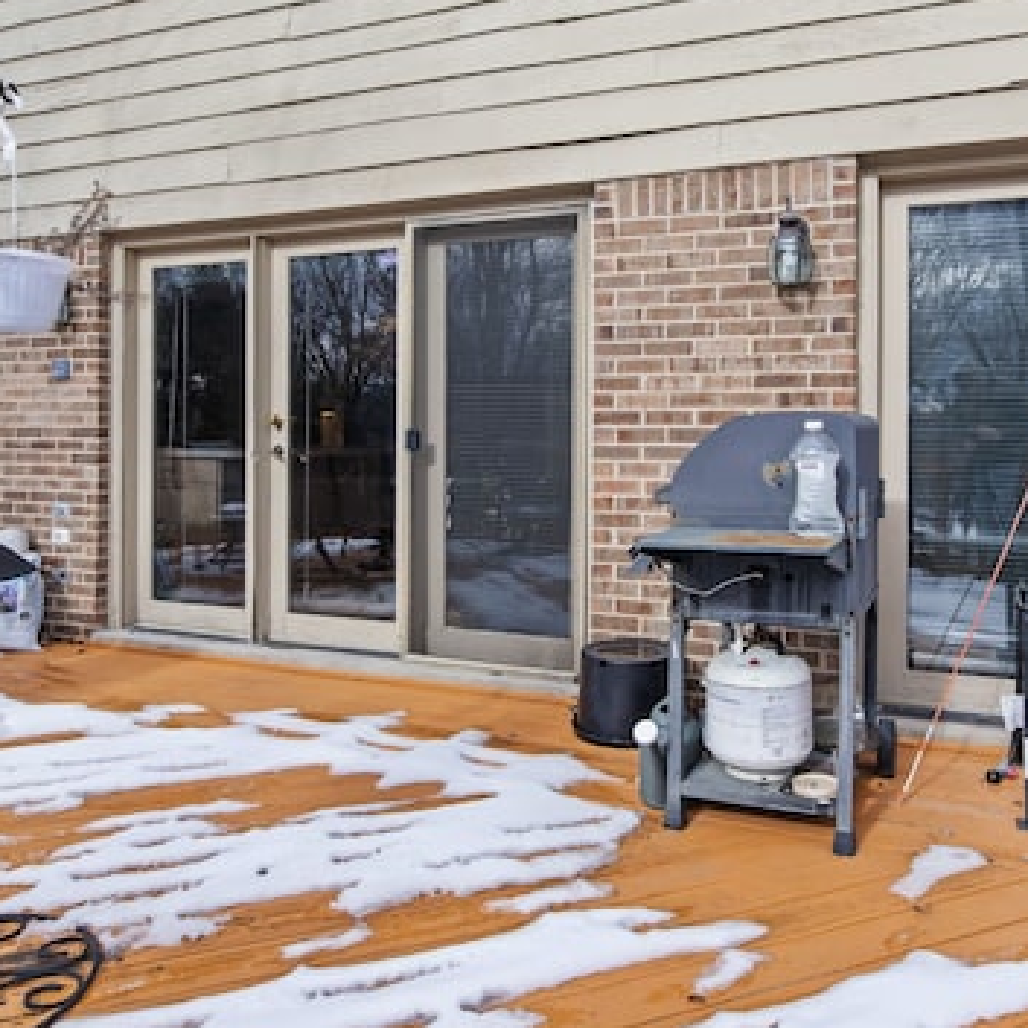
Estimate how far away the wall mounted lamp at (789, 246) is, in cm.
350.2
